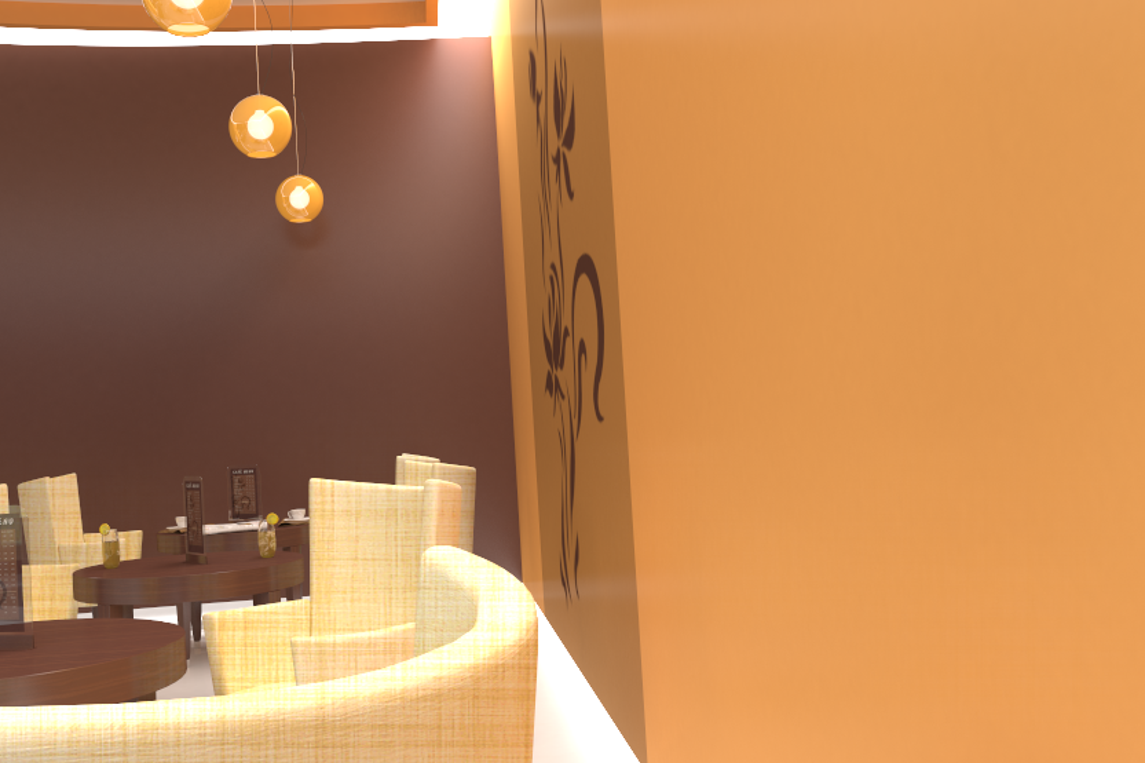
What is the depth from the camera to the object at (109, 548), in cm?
471.1
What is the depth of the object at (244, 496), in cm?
667.3
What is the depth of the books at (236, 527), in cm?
636.6
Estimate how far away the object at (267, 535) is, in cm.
479.4
